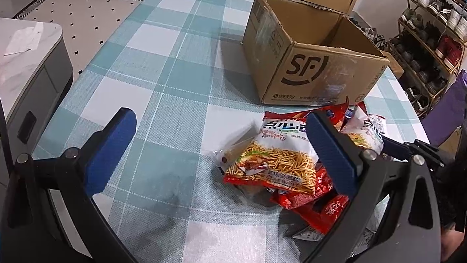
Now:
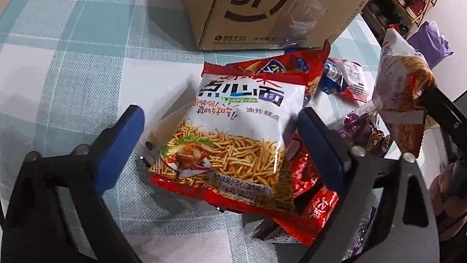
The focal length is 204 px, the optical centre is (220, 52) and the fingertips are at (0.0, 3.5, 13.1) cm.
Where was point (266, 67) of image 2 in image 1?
[306, 116]
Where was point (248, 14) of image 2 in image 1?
[297, 80]
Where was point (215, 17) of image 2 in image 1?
[275, 82]
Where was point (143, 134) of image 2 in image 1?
[219, 153]
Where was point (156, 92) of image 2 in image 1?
[230, 128]
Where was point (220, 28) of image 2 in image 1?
[277, 89]
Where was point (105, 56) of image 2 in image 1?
[193, 100]
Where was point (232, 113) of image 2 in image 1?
[283, 137]
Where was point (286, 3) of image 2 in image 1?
[323, 72]
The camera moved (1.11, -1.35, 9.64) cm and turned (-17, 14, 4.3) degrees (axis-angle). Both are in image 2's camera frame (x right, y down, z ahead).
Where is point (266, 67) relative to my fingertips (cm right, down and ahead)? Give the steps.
In image 1: (306, 116)
Lens distortion: too large to triangulate
Depth by eye ≈ 17.6 cm
Right of the camera = (x − centre x) × depth ÷ focal length = (266 − 220) × 17.6 ÷ 204 = 4.0 cm
Down from the camera = (y − centre y) × depth ÷ focal length = (67 − 52) × 17.6 ÷ 204 = 1.3 cm
From the fingertips = (right, down, depth) − fingertips = (4.0, 1.3, 17.6) − (0.0, 3.5, 13.1) = (4.0, -2.2, 4.5) cm
Would the fingertips close on that exact spot? no
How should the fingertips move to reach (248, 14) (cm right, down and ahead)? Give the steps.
In image 1: (297, 80)
Lens distortion: small
Corrected for the turn = (297, 80) rotated by (17, -14, -4.3) degrees = (243, 15)
Disparity in x = 243 − 248 = -5 px, too small to triangulate
Depth by eye ≈ 19.5 cm
Right of the camera = (x − centre x) × depth ÷ focal length = (248 − 220) × 19.5 ÷ 204 = 2.7 cm
Down from the camera = (y − centre y) × depth ÷ focal length = (14 − 52) × 19.5 ÷ 204 = -3.6 cm
From the fingertips = (right, down, depth) − fingertips = (2.7, -3.6, 19.5) − (0.0, 3.5, 13.1) = (2.7, -7.1, 6.4) cm
Would the fingertips close on that exact spot? no
